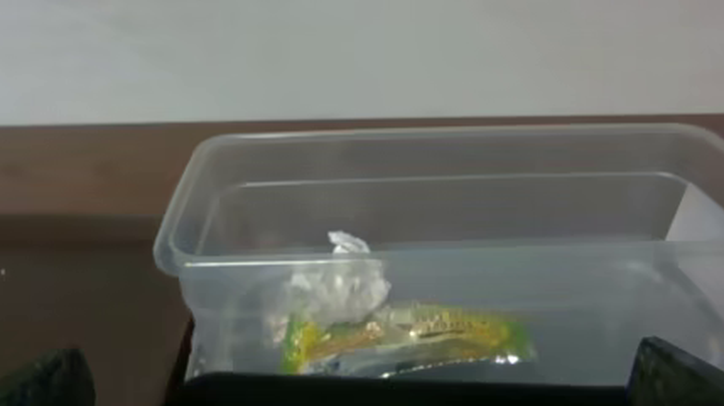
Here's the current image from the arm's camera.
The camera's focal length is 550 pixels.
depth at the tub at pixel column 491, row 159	13.9 in
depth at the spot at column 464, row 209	14.6 in
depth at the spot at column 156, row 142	22.6 in
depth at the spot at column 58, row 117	24.1 in
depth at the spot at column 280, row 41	22.7 in
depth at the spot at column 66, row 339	12.8 in
